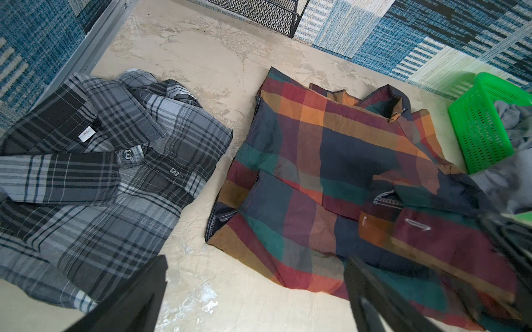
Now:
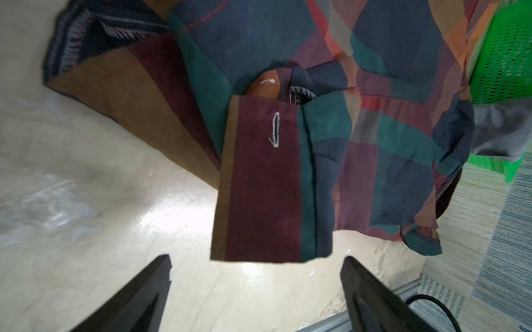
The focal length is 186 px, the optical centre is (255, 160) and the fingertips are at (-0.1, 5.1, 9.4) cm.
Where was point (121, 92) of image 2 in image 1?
[225, 239]
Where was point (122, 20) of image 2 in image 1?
[224, 216]
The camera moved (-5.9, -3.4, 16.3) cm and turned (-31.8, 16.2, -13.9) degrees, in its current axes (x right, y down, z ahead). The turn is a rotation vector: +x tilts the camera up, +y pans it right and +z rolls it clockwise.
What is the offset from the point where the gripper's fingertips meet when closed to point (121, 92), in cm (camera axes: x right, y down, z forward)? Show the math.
In image 1: (225, 239)
Lens distortion: small
With the camera's turn undone = (225, 239) rotated by (31.8, -16.2, 13.9) degrees = (163, 117)
Shift in x = 163 - 121 = 42 px
Pixels from centre = 163 - 255 = -92 px
Depth = (focal length * move right - pixels from centre * move ahead) / shift = (186 * (-5.9) - (-92) * 16.3) / 42 = (-1097.4 - (-1499.6)) / 42 = 402.2 / 42 = 9.6 cm
Right of the camera ~ -6.9 cm
Down from the camera ~ -3.3 cm
From the fingertips = (right, down, depth) - fingertips = (-6.9, -3.3, 9.6) - (-0.1, 5.1, 9.4) = (-6.8, -8.4, 0.2) cm
Between the fingers? no
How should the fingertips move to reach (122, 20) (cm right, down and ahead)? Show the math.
In image 1: (224, 216)
Lens distortion: small, but non-square pixels can throw off triangulation
Depth ~ 8.5 cm
Right of the camera ~ -6.1 cm
Down from the camera ~ -6.0 cm
From the fingertips = (right, down, depth) - fingertips = (-6.1, -6.0, 8.5) - (-0.1, 5.1, 9.4) = (-6.0, -11.1, -0.9) cm
Between the fingers? no
